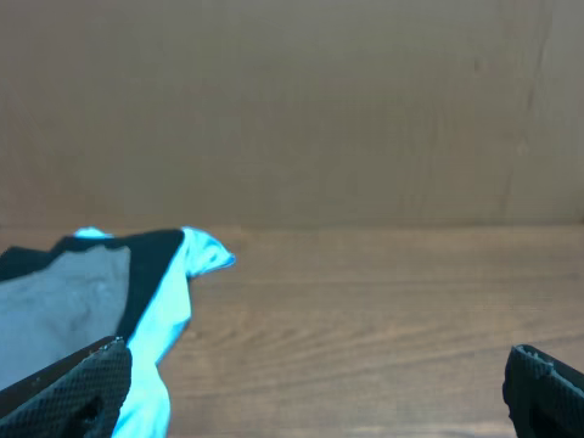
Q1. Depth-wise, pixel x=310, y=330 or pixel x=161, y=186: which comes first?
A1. pixel x=310, y=330

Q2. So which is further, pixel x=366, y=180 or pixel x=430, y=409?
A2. pixel x=366, y=180

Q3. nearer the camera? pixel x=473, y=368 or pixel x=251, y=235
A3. pixel x=473, y=368

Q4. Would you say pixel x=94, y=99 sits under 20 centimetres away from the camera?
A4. no

